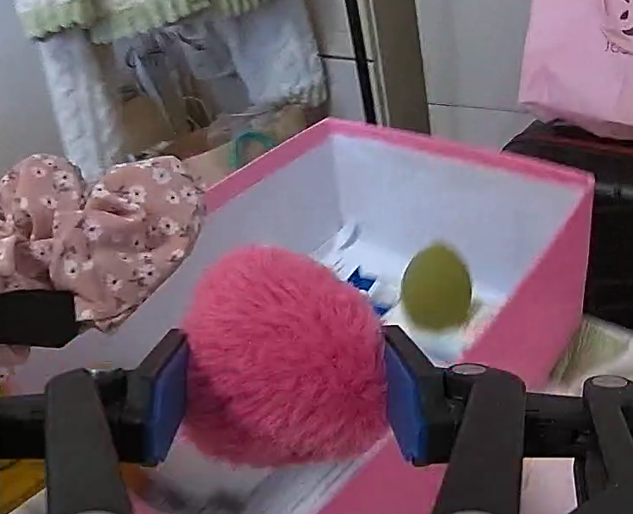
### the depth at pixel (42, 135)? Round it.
Its depth is about 1.58m.

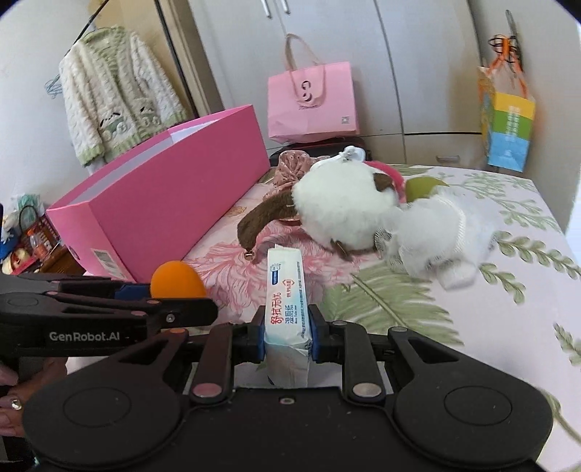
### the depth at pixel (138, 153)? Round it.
Its depth is about 0.40m.

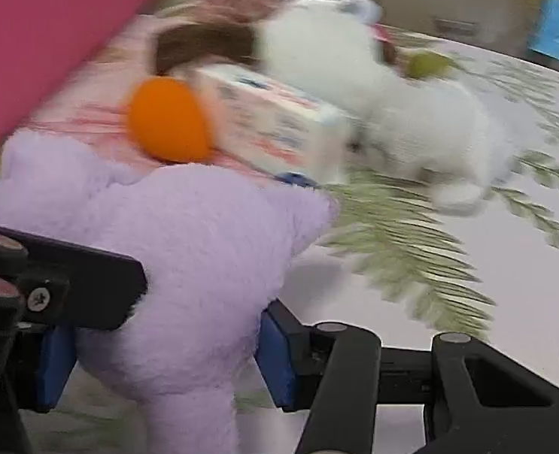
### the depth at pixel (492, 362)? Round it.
Its depth is about 0.09m.

